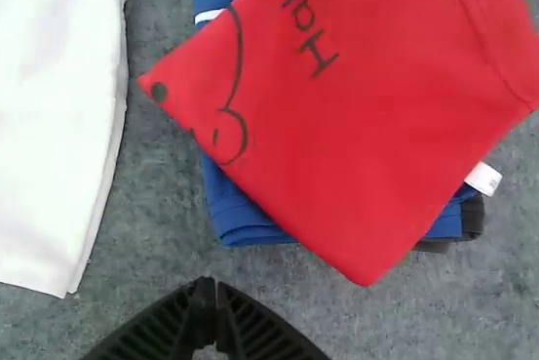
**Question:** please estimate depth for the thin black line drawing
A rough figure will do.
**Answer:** Around 8 inches.

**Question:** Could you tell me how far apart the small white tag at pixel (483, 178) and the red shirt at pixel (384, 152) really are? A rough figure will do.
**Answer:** ~2 inches

